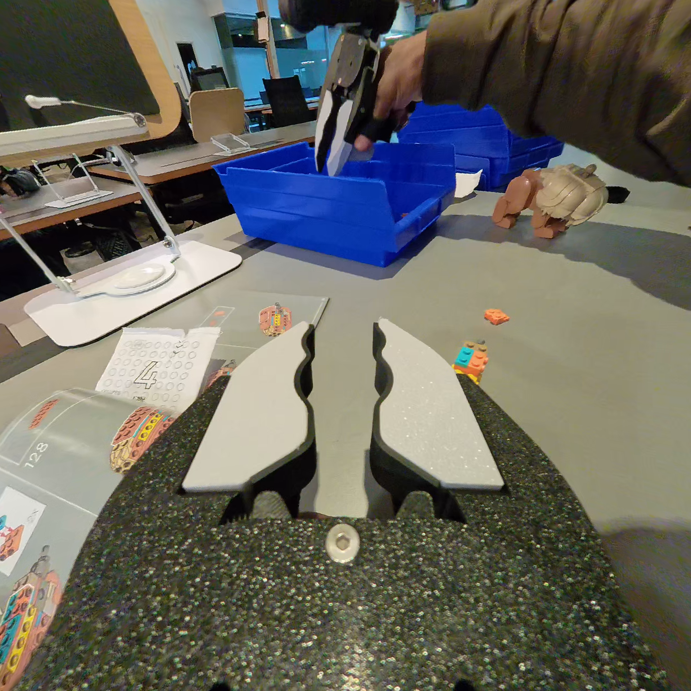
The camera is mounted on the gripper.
### point (687, 40) further than 9.4 centimetres from cam
yes

### Please report the distance between the lens and point (349, 239). Report lengths in centimetres. A rough figure will do. Say it as you would aloud.
thirty-seven centimetres

### how far away is point (417, 188) from point (111, 658)
Report lengths in centimetres. A rough figure will do. Say it as you would aloud.
fifty-four centimetres

### Out of point (673, 120) and point (268, 147), which one is the farther away?
point (268, 147)

### Please report the distance between the lens and point (111, 658). Report lengths in centimetres. A rough figure will do. Say it as you would aloud.
four centimetres

### Distance of point (360, 38) from the lens in centimetres? A rough figure will do. Say it as you would aloud.
thirty-two centimetres

### What's the camera depth reading for point (417, 188) in centimetres? A rough figure will do. Say it as you would aloud.
forty-six centimetres

### I need the actual distance from point (360, 38) to point (268, 147), not the on-screen one. Report lengths in centimetres. A rough figure will do. Say it as you would aloud.
one hundred sixty-eight centimetres

